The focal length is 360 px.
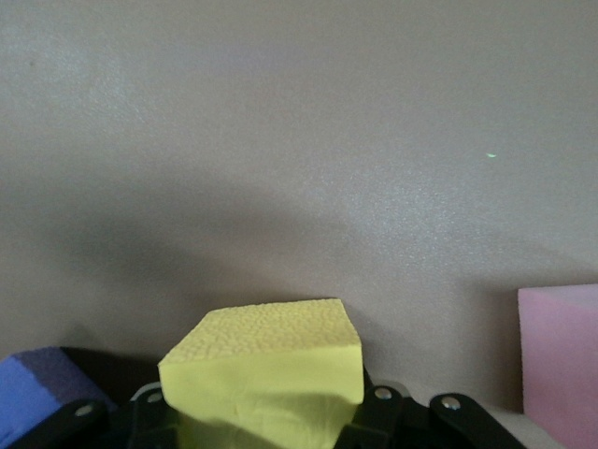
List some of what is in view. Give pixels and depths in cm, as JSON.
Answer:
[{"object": "yellow block", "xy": [266, 366], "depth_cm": 10.1}]

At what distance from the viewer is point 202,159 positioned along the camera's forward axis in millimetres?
159

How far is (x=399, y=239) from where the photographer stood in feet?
0.527

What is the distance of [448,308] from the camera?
0.162 meters

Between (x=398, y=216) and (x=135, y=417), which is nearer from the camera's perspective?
(x=135, y=417)

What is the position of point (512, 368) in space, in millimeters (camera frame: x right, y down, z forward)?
(96, 65, 163)

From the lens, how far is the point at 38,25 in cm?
15.7

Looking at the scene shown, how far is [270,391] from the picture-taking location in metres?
0.102

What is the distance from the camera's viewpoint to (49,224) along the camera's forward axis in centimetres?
15.8

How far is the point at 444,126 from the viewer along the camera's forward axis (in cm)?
16.0

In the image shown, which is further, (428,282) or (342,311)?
(428,282)

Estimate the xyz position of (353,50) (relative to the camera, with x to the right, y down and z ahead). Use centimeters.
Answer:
(2.3, -7.8, 15.9)

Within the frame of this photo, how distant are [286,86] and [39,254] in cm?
13.2

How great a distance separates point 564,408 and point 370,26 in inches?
6.87

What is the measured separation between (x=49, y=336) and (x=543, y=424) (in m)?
0.216

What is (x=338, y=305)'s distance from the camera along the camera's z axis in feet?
0.482

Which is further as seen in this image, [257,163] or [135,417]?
[257,163]

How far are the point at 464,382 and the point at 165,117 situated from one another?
179 mm
